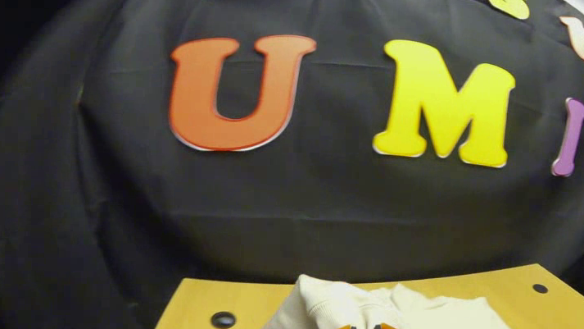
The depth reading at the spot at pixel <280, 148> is 51.9 centimeters.
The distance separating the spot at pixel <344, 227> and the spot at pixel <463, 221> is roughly 28.9 centimeters.
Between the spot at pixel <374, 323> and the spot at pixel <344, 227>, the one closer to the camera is the spot at pixel <374, 323>.
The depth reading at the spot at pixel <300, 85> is 50.5 centimeters.
